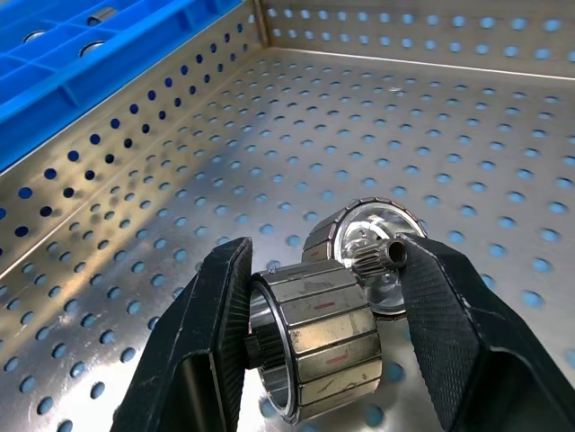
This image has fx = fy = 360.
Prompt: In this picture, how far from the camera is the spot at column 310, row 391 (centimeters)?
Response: 8.9cm.

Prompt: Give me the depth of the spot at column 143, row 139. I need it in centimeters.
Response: 26.6cm.

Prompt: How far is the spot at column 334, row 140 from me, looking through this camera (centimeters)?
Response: 25.0cm.

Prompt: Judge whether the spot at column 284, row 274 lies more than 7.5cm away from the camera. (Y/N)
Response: Y.

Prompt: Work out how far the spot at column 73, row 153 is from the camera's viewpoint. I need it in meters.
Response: 0.228m.

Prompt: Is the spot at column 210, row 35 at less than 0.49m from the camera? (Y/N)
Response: Y.

